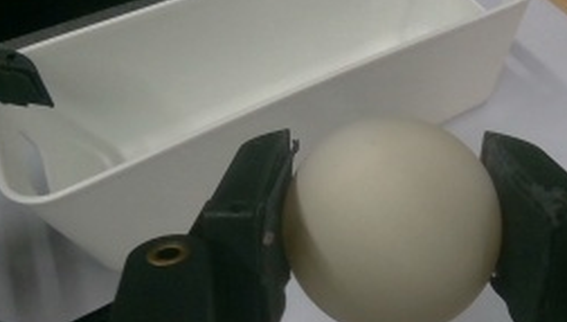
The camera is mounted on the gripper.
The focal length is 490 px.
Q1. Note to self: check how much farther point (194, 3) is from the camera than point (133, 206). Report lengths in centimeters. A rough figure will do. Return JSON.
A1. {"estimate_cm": 4}

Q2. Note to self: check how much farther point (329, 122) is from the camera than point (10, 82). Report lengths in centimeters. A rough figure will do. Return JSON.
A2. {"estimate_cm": 6}

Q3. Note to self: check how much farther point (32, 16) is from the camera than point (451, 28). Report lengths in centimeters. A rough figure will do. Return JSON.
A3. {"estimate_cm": 93}

